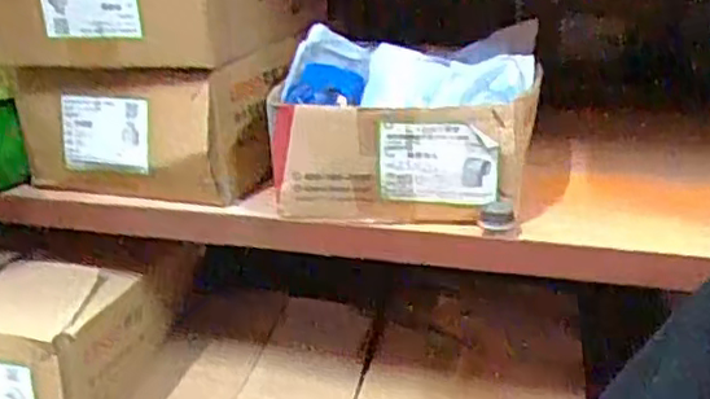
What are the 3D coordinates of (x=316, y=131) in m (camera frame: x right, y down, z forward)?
(-0.029, -0.052, 0.604)

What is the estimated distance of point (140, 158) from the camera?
26.47 inches

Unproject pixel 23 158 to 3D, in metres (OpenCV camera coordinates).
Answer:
(-0.302, -0.037, 0.721)

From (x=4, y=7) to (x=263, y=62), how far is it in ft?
0.709

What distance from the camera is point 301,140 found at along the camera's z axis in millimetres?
608

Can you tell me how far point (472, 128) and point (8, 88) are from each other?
40.7 cm

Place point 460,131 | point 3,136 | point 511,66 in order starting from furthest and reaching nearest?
point 3,136 → point 511,66 → point 460,131

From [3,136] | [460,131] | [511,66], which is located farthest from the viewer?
[3,136]

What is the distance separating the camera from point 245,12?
0.667 m

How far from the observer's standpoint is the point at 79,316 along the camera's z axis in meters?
0.682

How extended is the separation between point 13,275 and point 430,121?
408mm

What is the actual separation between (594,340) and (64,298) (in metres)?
0.447

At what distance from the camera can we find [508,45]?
0.788m

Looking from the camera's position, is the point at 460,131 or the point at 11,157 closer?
the point at 460,131

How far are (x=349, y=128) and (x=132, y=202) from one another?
21.7cm

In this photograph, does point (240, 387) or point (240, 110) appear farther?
point (240, 387)

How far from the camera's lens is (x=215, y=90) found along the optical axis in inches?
25.73

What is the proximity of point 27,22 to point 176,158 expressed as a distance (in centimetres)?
16.1

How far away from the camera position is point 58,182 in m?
0.714

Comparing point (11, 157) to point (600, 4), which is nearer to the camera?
point (600, 4)

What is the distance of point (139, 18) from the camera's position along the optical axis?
610mm

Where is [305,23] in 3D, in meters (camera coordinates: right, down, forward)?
(-0.046, -0.162, 0.726)

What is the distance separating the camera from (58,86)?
0.678 m
